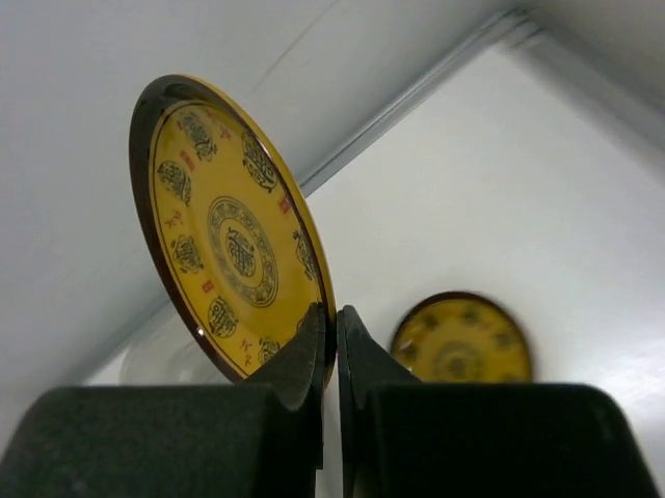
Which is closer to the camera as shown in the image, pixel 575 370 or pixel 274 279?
pixel 274 279

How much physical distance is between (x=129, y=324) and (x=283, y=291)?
2.389 feet

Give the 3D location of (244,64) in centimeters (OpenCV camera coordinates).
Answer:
(-12.1, -24.0, 51.4)

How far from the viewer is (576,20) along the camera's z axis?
1.554 feet

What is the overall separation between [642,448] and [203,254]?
35.4 centimetres

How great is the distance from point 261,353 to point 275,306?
0.107 feet

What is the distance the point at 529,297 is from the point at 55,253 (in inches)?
26.30

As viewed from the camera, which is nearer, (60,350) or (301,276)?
(301,276)

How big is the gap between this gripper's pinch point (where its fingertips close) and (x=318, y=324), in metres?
0.03

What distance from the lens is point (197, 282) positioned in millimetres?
226

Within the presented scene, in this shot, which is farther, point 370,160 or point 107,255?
point 107,255

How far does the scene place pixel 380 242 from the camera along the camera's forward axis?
0.52 m

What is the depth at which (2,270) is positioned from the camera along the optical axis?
0.62 metres

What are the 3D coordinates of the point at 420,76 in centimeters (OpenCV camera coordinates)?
(11.6, -25.8, 58.9)

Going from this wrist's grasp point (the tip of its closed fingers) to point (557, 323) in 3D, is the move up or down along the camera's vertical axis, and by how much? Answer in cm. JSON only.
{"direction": "down", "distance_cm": 4.2}

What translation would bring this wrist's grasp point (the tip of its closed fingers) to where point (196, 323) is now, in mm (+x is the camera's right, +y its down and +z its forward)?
(-78, 17, 81)

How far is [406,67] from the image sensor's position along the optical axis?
0.60 metres

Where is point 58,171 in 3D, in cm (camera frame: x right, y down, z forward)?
(-37.1, -10.9, 53.3)

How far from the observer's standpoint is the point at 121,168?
56.0 centimetres

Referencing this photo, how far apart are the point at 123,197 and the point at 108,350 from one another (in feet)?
1.20

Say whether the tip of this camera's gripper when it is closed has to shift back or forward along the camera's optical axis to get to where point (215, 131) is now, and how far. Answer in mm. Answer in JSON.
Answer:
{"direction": "forward", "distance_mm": 23}

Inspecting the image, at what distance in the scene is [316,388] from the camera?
0.254ft

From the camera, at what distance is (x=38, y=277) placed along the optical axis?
2.134 ft

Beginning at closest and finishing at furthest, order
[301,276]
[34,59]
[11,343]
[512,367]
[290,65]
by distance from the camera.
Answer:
[301,276] → [512,367] → [34,59] → [290,65] → [11,343]

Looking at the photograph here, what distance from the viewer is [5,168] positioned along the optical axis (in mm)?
506

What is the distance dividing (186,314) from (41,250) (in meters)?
0.53

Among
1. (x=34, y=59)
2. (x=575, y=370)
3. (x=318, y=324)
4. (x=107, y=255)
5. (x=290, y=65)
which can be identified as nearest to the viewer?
(x=318, y=324)
